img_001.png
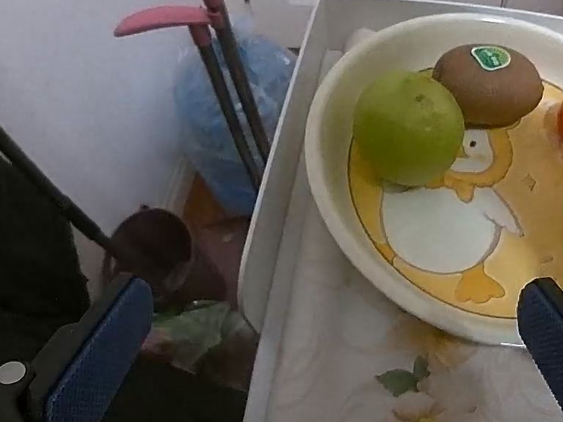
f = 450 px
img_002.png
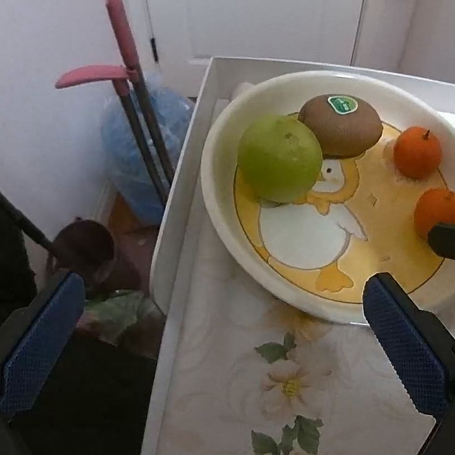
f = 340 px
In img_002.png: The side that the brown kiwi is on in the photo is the right.
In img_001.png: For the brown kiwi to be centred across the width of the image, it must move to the left.
